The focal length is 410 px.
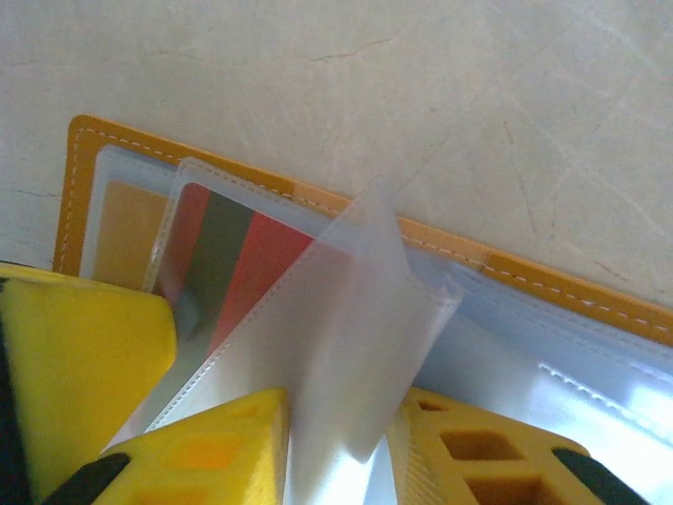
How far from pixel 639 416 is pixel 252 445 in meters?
0.07

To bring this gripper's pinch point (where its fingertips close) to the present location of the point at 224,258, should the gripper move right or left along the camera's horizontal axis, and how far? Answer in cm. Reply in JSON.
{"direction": "left", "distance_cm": 2.6}

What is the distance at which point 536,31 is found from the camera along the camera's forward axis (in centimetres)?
7.3

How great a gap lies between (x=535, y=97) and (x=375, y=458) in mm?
78

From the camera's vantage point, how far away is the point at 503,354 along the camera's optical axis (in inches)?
3.13

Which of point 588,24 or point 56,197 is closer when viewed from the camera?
point 588,24

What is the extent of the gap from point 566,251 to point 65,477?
96 mm

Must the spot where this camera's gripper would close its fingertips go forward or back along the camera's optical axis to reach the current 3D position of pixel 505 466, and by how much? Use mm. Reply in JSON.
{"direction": "back", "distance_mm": 34}

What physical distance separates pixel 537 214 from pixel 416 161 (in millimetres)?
25

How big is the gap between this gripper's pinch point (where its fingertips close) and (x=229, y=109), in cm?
7.2

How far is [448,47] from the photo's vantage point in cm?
7.8

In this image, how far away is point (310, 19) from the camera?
84 mm

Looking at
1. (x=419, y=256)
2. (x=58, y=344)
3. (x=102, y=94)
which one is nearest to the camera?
(x=58, y=344)

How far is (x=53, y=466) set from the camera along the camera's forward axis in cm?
6.0

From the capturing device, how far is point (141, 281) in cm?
10.7

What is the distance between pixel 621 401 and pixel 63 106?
0.471ft

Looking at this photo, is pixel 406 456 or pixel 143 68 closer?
pixel 406 456

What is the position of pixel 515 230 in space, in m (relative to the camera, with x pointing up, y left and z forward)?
(0.005, -0.036, 0.081)

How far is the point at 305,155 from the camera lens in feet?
0.30

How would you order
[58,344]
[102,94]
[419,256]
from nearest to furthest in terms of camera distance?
1. [58,344]
2. [419,256]
3. [102,94]

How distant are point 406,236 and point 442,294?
14mm

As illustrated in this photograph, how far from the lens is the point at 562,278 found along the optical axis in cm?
7.9

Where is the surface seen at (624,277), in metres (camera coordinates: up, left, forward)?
(-0.004, -0.055, 0.077)

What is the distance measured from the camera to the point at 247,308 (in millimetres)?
92

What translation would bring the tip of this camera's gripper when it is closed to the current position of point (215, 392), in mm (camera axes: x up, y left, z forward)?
(3, 29, 3)

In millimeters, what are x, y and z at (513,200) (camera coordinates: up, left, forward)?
(10, -35, 80)
